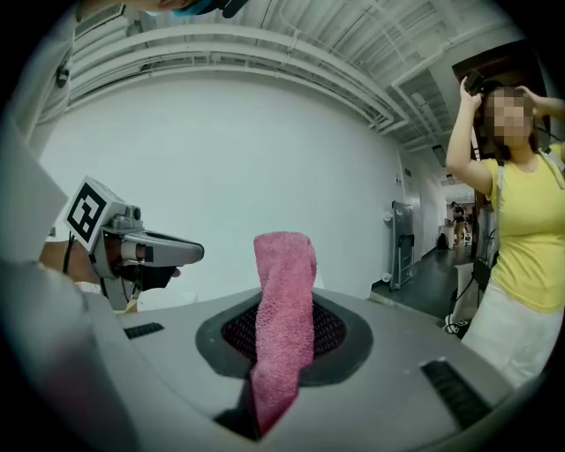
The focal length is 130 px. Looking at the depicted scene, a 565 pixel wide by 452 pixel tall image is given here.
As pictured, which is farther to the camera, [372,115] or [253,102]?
[372,115]

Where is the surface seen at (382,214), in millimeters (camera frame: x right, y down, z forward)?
(1295, -96, 1539)

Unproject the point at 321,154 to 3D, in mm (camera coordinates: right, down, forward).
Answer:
(356, -656, 1191)

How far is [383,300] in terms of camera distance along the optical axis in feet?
4.10

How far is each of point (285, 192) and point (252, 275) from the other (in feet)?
2.24

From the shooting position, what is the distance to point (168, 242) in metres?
0.13

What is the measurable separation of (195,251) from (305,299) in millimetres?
150

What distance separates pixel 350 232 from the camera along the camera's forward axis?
4.269 feet

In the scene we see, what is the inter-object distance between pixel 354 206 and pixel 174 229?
1614 mm

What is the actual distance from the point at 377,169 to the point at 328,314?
6.820 ft

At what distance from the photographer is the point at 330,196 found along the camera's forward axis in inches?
47.61

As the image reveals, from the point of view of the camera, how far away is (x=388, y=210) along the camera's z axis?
5.262 feet

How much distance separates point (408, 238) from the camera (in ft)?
4.58

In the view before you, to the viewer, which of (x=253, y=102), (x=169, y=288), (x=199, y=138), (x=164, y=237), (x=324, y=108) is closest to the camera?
(x=164, y=237)

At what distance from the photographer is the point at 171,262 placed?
0.415 ft

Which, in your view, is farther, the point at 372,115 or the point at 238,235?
the point at 372,115

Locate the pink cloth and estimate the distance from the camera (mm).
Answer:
(282,309), 63 mm

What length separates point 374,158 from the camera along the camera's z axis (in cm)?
153.8
